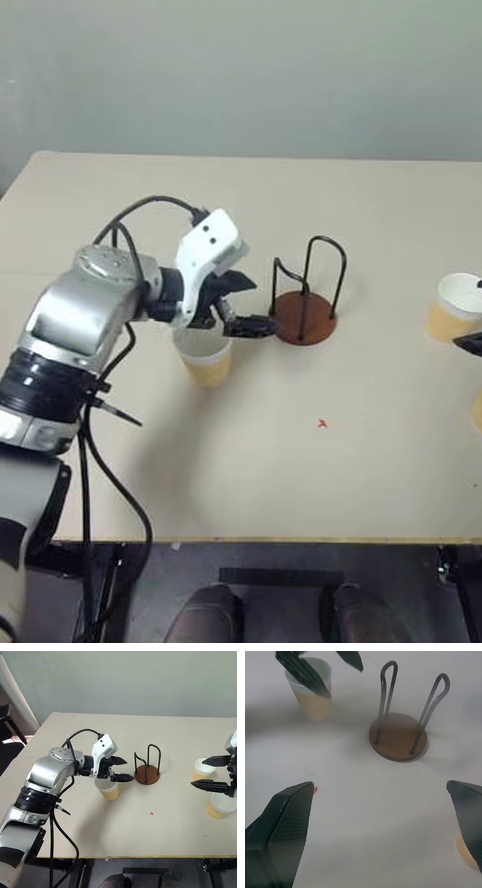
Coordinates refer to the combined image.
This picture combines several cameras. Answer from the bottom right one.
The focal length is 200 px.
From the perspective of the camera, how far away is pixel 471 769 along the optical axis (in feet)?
1.114

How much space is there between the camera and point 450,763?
13.48 inches

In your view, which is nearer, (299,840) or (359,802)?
(299,840)

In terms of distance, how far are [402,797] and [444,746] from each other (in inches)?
5.31

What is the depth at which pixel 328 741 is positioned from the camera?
0.348 m

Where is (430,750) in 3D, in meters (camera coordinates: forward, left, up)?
(0.352, -0.121, 0.034)

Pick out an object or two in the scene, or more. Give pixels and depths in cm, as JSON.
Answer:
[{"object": "holder", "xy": [399, 738], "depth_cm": 35.4}]

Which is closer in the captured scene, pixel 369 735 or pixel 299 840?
pixel 299 840

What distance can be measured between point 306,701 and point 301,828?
11.34 inches

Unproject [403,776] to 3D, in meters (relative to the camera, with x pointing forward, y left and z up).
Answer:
(0.324, -0.067, -0.012)

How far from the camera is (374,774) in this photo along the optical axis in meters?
0.323

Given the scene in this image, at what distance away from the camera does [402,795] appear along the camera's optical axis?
1.008ft

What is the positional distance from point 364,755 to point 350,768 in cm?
3.6

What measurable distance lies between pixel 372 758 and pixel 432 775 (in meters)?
0.106

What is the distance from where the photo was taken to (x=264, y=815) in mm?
66

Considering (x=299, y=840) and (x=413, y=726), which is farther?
(x=413, y=726)

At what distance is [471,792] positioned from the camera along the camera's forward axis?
0.267 ft

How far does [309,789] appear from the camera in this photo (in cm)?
9.6
